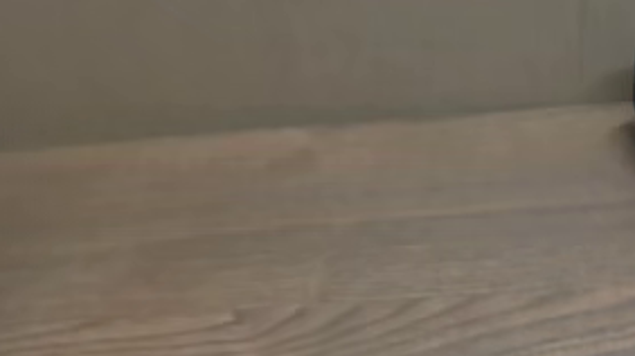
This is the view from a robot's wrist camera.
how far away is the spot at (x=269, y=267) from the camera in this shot 44.7 centimetres
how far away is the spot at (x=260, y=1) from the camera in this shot 60.6 centimetres
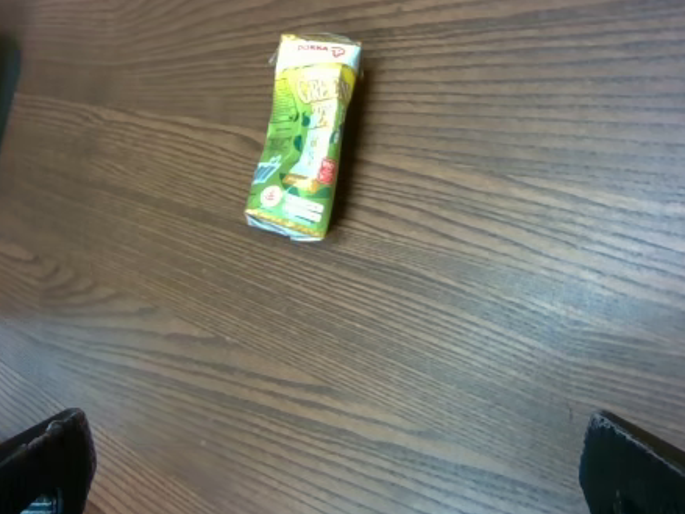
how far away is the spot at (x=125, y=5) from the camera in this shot 49.3 centimetres
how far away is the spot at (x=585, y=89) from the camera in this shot 29.3 centimetres
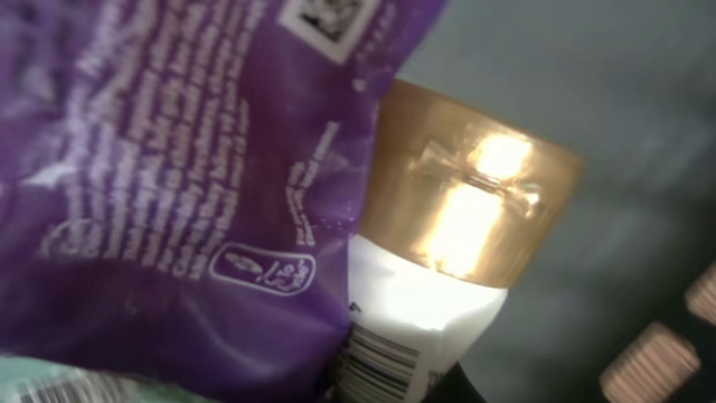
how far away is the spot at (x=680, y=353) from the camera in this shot 10.1 centimetres
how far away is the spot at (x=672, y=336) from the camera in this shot 10.4 centimetres
